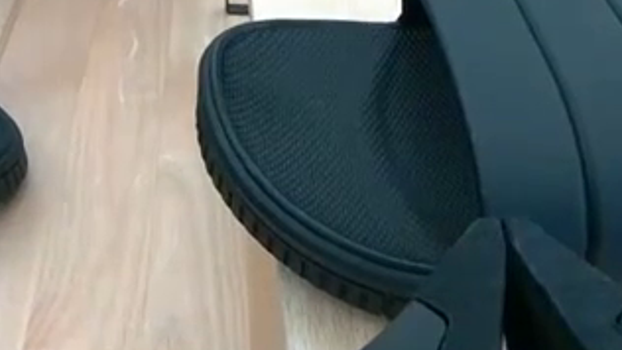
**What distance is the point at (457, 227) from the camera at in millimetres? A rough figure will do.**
162 millimeters

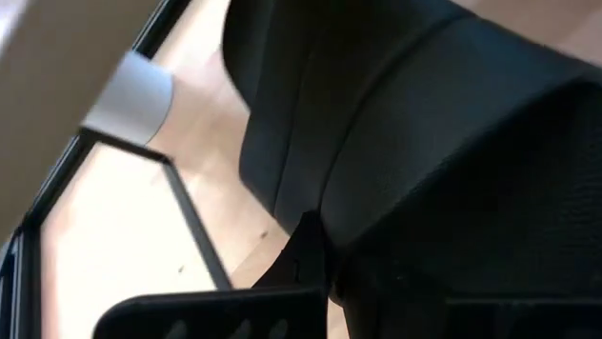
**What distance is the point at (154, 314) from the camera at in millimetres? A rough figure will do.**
35 millimeters

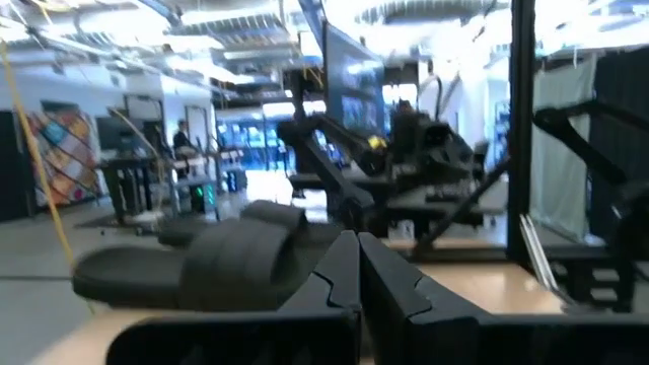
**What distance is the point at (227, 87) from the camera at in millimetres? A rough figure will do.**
5160 millimeters

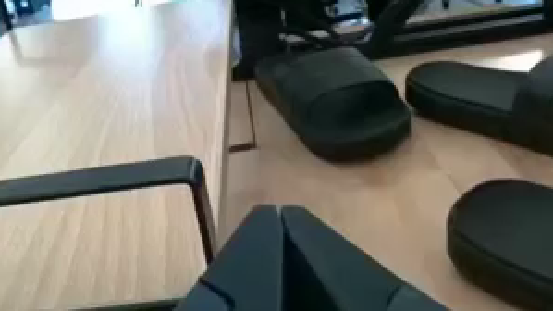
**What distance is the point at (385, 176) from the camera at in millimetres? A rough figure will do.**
485 millimeters

